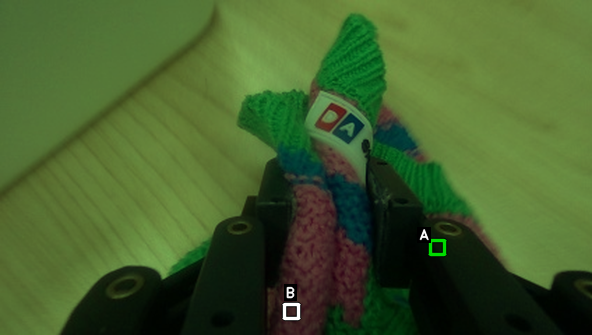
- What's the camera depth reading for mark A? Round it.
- 0.06 m
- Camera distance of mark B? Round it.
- 0.07 m
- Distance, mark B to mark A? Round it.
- 0.03 m
